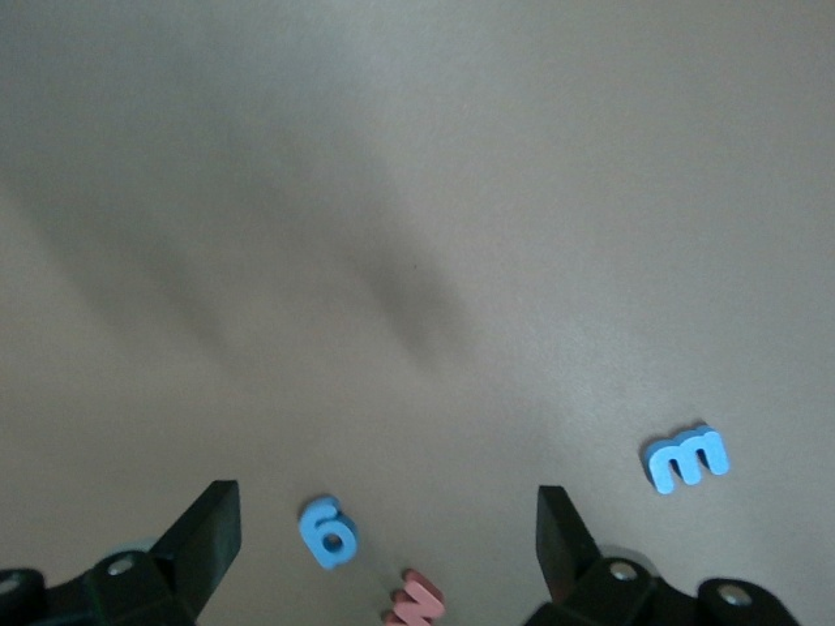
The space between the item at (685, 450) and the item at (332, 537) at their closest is 145 mm.
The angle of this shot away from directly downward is 10°.
